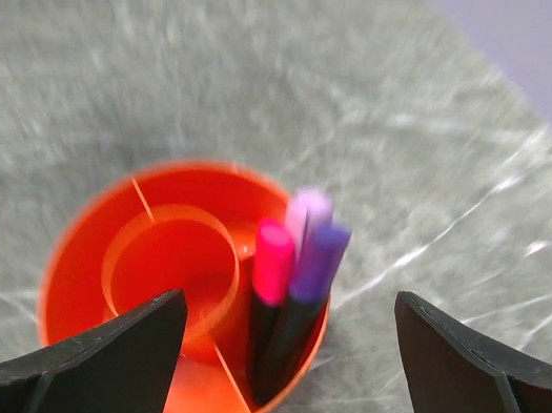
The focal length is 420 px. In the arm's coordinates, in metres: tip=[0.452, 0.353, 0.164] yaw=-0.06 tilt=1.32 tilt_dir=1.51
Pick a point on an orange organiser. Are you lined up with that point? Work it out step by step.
Orange organiser: at (174, 226)
Spot straight below the gripper: (292, 336)
Error right in the picture ≈ -0.060 m
Error up in the picture ≈ 0.052 m
Picture right, in the arm's axes = (cos(yaw), sin(yaw)) = (cos(-0.06), sin(-0.06)) = (0.998, -0.060)
Picture up, in the arm's axes = (-sin(yaw), cos(yaw)) = (0.060, 0.998)
Move = error right × picture right + error up × picture up = -0.060 × (0.998, -0.060) + 0.052 × (0.060, 0.998) = (-0.057, 0.055) m
Target = tip + move = (0.452, 0.353) + (-0.057, 0.055) = (0.395, 0.408) m
Distance to move = √((-0.057)² + 0.055²) = 0.079 m
Lined up (within 0.02 m)? 0.079 ≥ 0.02, so no
